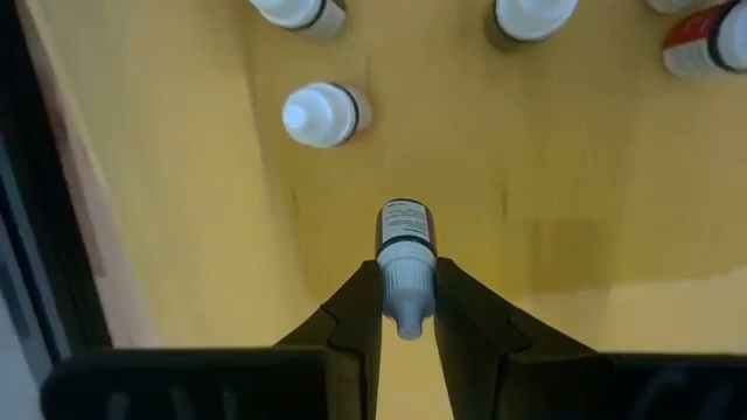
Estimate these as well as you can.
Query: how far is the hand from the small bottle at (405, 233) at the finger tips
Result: Roughly 14 millimeters.
